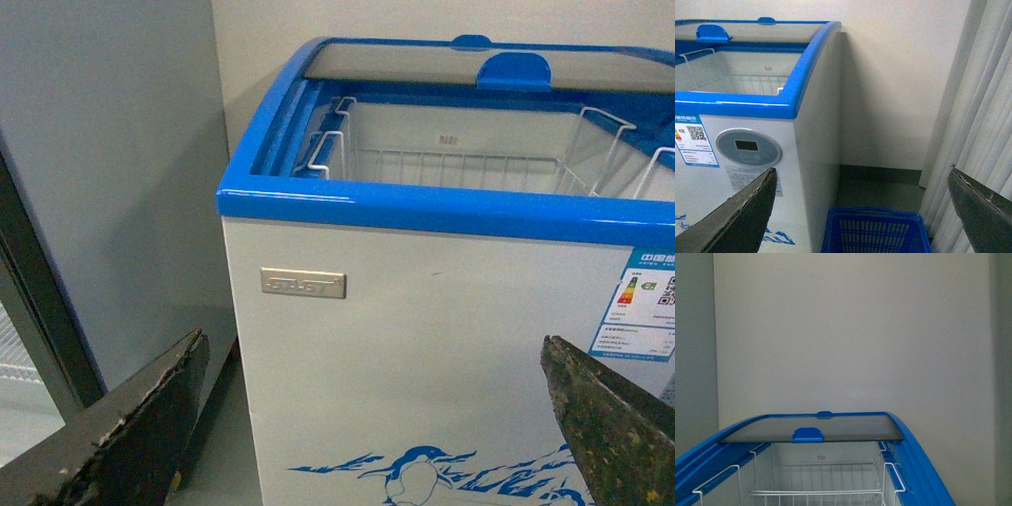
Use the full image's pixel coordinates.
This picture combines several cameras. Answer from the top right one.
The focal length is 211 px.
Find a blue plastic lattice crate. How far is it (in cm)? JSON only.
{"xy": [875, 232], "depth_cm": 83.5}
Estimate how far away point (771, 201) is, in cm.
9.3
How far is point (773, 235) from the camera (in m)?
0.504
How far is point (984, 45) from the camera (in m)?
0.550
